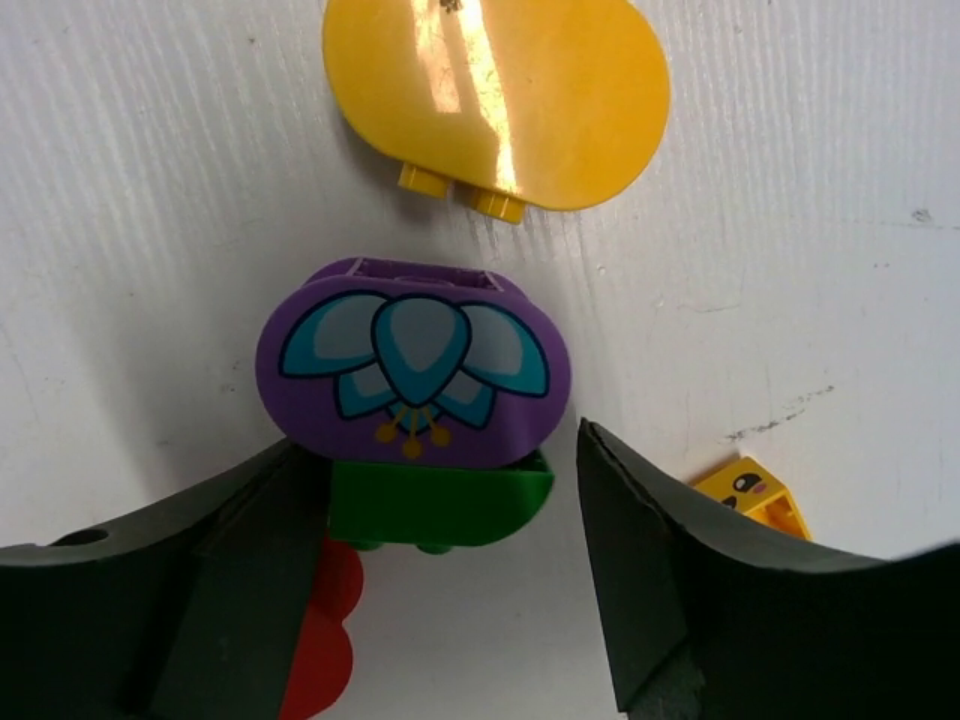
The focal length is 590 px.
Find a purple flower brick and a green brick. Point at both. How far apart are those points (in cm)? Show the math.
Purple flower brick: at (413, 360), depth ≈ 10.5 cm
Green brick: at (435, 507), depth ≈ 11.7 cm
Gap across the image ≈ 2.9 cm
Depth gap = 11.7 - 10.5 = 1.2 cm
Straight-line distance = √(gap across the image² + depth gap²) = √(2.9² + 1.2²) = 3.1 cm
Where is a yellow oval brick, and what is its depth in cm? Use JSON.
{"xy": [495, 90], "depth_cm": 10.3}
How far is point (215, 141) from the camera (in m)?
0.129
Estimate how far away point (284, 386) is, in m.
0.106
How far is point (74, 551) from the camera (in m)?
0.068
